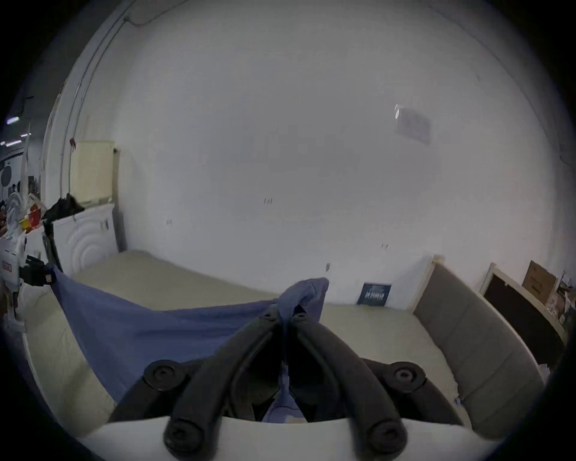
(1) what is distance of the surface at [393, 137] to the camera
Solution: 25.2 inches
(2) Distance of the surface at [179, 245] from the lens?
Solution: 36.5 inches
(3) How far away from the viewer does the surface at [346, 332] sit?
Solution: 24.5 inches
